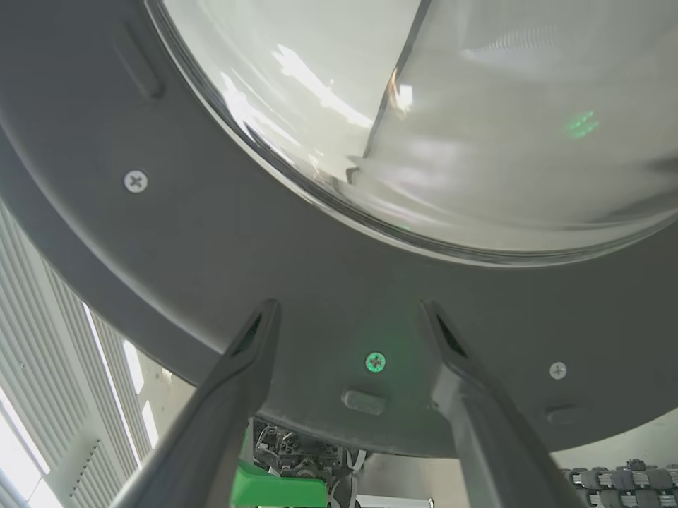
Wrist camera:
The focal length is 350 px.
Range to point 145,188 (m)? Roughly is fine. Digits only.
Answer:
0.11
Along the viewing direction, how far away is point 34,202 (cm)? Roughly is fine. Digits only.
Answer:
10
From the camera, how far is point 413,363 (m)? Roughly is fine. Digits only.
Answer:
0.13
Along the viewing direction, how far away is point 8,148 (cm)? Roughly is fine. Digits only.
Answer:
11
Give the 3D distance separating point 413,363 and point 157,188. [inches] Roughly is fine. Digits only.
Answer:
4
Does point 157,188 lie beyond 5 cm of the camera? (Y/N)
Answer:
Y
